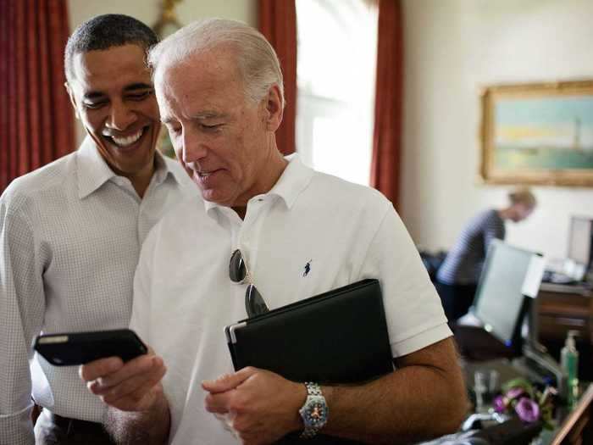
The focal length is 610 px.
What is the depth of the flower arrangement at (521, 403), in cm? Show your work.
Edge pixels: (494, 397), (554, 413)
True span ~ 23.5 cm
Span in the image = sqrt((554 - 494)**2 + (413 - 397)**2) = 62 px
Distance from the camera = focal length * true span / span in the image = 610 * 23.5 / 62 = 231.2 cm
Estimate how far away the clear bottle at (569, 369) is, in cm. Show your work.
Edge pixels: (569, 330), (570, 408)
True span ~ 32.4 cm
Span in the image = sqrt((570 - 569)**2 + (408 - 330)**2) = 78 px
Distance from the camera = focal length * true span / span in the image = 610 * 32.4 / 78 = 253.4 cm
